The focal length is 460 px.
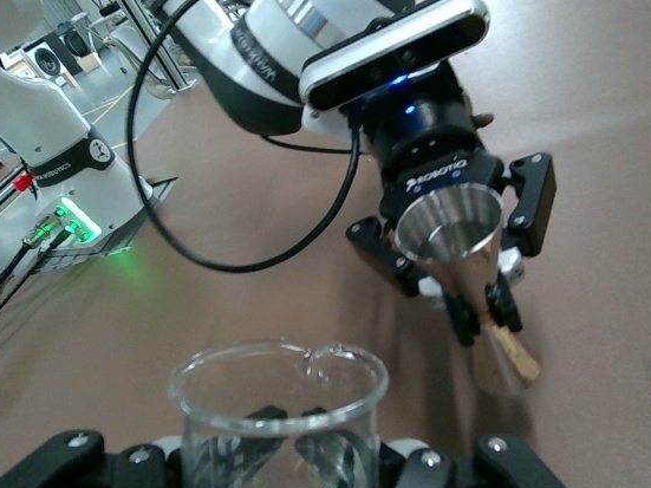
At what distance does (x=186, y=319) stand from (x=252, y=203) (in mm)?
206

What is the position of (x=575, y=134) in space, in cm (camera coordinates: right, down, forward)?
(26.9, -11.8, 48.6)

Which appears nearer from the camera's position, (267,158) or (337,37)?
(337,37)

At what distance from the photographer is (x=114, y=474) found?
103mm

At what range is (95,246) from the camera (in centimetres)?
75.3

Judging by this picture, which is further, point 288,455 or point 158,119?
point 158,119

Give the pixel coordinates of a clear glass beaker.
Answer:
(278, 429)

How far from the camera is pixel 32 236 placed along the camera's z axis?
72.5cm

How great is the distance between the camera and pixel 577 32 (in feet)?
2.137

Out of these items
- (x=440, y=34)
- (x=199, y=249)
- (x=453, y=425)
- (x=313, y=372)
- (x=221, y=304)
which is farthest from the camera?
(x=199, y=249)

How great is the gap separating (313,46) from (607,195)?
0.292 metres

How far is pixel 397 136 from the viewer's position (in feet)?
0.874

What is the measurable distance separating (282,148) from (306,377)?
0.628m

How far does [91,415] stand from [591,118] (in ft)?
2.015

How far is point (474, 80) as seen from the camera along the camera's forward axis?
2.185 ft

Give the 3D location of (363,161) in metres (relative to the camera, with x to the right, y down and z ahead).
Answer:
(0.051, -0.112, 0.620)

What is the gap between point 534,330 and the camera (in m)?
0.339

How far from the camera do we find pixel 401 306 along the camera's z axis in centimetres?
40.8

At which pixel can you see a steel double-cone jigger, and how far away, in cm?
(456, 233), 22.7 cm
